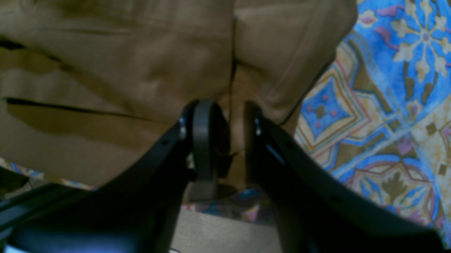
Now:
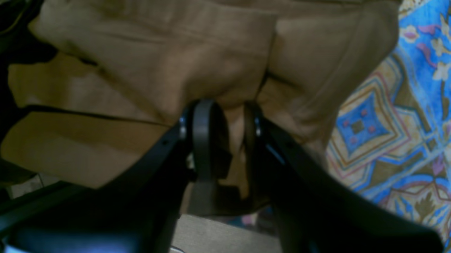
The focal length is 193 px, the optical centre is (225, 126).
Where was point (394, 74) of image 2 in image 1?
[351, 59]
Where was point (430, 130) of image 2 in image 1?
[391, 111]
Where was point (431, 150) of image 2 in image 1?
[394, 130]
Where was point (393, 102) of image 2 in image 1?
[351, 86]
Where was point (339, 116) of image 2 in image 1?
[303, 103]
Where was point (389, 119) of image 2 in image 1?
[349, 103]
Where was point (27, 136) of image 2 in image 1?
out of view
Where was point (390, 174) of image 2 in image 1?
[353, 155]
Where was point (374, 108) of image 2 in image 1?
[334, 93]
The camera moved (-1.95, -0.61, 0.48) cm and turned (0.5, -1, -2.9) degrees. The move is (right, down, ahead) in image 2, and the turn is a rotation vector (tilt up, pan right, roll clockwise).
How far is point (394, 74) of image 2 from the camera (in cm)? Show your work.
Same point in image 1: (351, 59)
Lens distortion: small
With the camera's turn undone = (351, 59) rotated by (-0.5, 1, 2.9) degrees = (359, 67)
Parallax in x = 359 - 394 = -35 px
Pixels from centre = 359 - 225 = 134 px
Depth = (focal length * move right - pixels from centre * move ahead) / parallax = (193 * (-1.95) - 134 * 0.48) / (-35) = (-376.35 - 64.32) / (-35) = -440.67 / (-35) = 12.6 cm
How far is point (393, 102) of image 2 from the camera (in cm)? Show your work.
Same point in image 1: (351, 86)
Lens distortion: small
With the camera's turn undone = (351, 86) rotated by (-0.5, 1, 2.9) degrees = (357, 94)
Parallax in x = 357 - 393 = -36 px
Pixels from centre = 357 - 225 = 132 px
Depth = (focal length * move right - pixels from centre * move ahead) / parallax = (193 * (-1.95) - 132 * 0.48) / (-36) = (-376.35 - 63.36) / (-36) = -439.71 / (-36) = 12.2 cm
